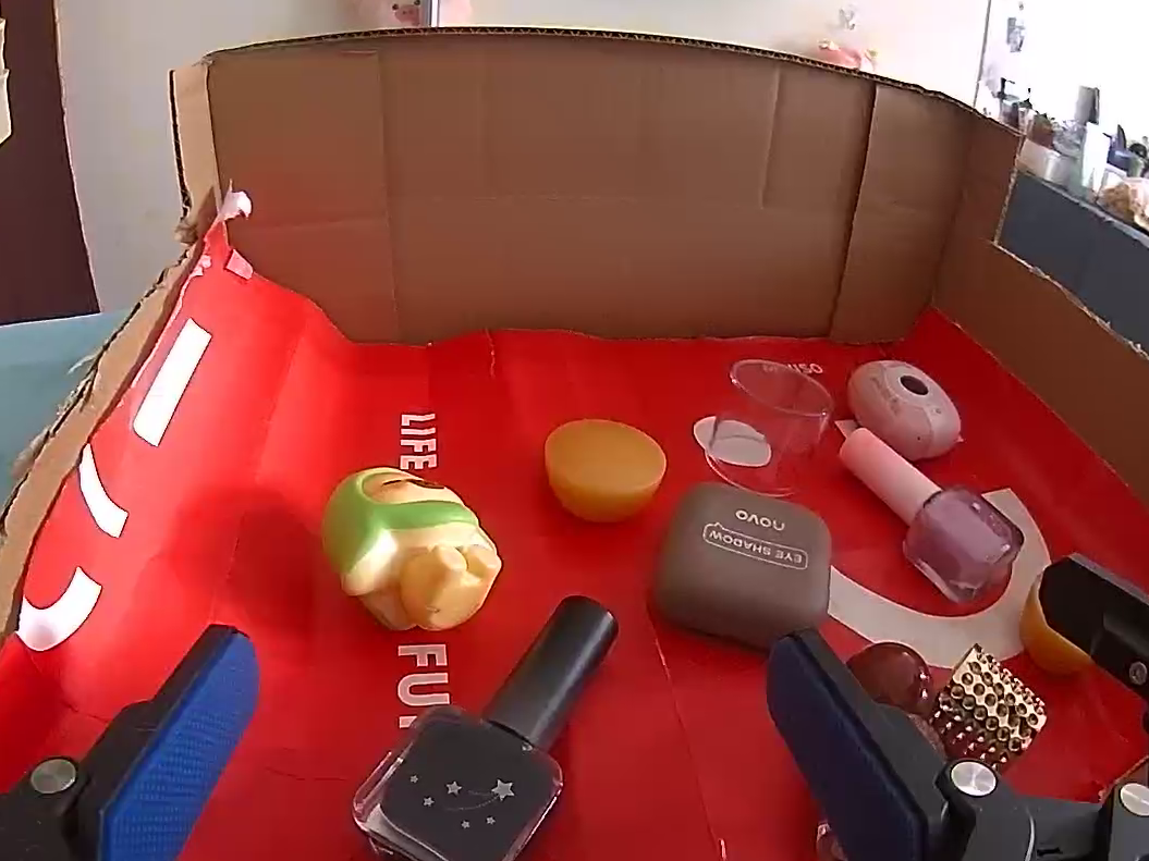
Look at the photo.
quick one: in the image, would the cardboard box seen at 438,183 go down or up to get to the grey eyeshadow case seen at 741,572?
down

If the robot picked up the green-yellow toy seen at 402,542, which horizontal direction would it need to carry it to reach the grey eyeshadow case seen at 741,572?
right

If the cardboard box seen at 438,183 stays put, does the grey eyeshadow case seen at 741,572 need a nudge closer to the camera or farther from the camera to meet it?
farther

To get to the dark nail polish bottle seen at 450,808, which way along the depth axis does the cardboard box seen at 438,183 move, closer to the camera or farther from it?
closer

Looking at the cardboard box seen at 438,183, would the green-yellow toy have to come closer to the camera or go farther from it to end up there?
farther

